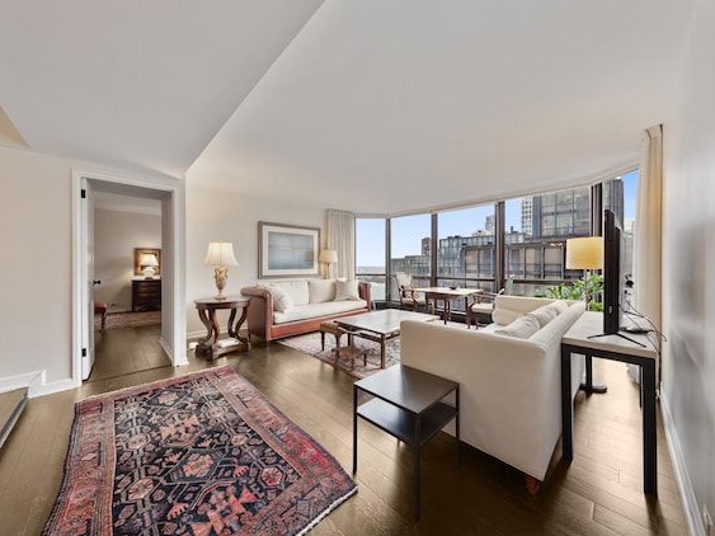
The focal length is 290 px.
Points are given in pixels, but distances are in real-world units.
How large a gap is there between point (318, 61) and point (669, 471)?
308cm

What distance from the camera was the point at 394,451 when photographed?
180 centimetres

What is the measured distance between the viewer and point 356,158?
3.28 meters

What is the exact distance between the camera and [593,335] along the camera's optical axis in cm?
164

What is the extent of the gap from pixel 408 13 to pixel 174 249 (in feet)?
10.7

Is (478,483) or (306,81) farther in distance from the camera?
(306,81)

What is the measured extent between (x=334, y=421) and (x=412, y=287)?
4434 mm

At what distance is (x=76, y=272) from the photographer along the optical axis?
285cm

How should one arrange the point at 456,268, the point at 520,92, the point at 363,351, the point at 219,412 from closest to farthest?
the point at 520,92
the point at 219,412
the point at 363,351
the point at 456,268

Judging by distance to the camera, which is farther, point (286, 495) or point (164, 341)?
point (164, 341)

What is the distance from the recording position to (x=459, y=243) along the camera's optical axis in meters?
5.87

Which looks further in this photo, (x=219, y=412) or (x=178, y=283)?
(x=178, y=283)

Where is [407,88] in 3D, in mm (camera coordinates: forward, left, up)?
(1945, -345, 1218)

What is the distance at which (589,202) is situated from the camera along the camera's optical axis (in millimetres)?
4056

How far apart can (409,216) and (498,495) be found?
568cm

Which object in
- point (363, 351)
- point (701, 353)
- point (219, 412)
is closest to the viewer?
point (701, 353)

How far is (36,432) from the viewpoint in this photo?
7.02ft

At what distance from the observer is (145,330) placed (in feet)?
16.3

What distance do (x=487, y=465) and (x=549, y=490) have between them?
0.31 m

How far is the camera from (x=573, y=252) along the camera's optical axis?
2.72 m

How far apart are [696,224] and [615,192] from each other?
2.97 m

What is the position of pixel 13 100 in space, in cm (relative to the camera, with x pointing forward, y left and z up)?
(185, 205, 100)

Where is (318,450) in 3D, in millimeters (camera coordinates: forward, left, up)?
(1803, 232, -1121)
